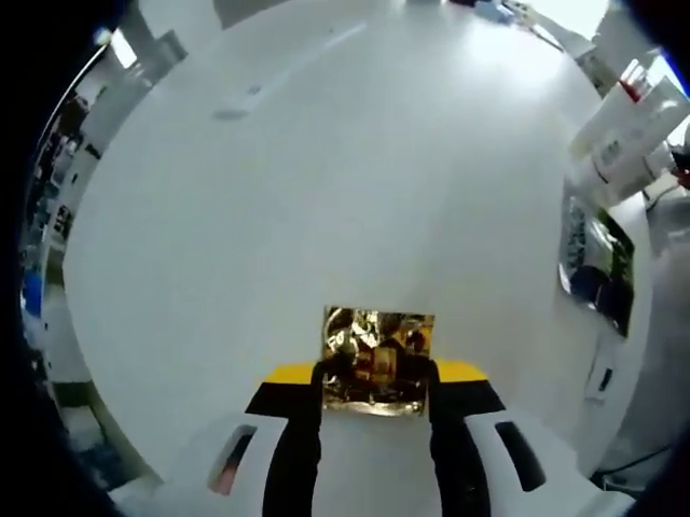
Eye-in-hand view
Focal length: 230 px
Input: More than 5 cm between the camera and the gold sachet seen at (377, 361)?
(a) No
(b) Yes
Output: (b) Yes
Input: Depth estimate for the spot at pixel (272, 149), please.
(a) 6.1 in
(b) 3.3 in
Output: (a) 6.1 in
